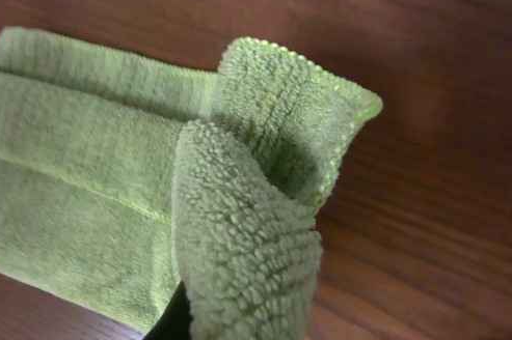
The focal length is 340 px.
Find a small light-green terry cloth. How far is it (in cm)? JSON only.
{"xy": [134, 173], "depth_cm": 18.1}
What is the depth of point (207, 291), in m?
0.065
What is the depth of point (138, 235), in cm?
17.9
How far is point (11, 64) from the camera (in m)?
0.207
